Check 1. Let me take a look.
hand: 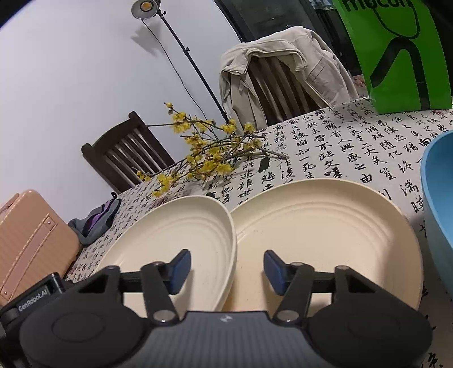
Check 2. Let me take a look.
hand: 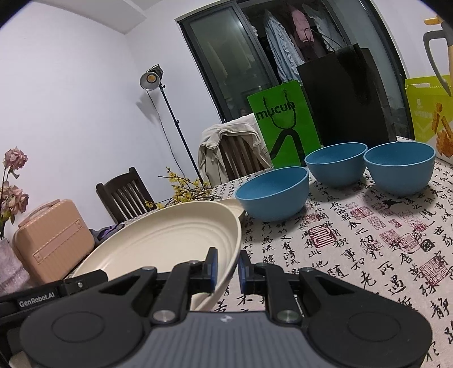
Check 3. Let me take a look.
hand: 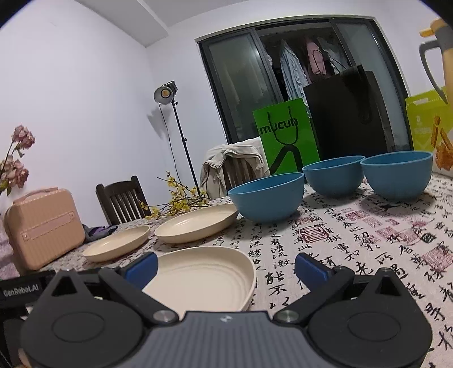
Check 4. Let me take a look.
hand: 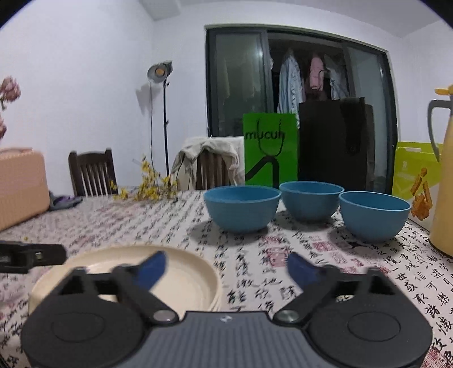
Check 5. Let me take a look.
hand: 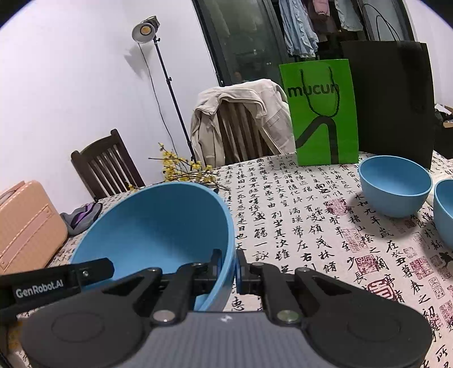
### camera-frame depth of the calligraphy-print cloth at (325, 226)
33.4 centimeters, roughly.

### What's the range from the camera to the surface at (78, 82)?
80.3 centimeters from the camera.

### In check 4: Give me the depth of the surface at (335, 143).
Maybe 58.9 centimeters.

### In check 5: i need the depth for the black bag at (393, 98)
35.6 centimeters.

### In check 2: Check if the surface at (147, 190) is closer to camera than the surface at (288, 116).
Nope.

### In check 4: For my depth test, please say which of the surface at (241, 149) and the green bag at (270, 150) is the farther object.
Farther: the surface at (241, 149)

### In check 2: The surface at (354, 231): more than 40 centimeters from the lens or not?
Nope.

